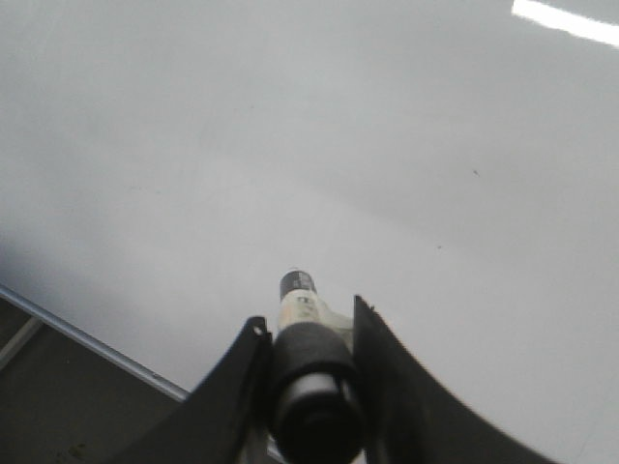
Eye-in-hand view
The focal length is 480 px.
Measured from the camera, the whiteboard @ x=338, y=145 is 34 cm away.
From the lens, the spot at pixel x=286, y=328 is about 10 cm away.
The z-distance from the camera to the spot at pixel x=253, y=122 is 36 cm.
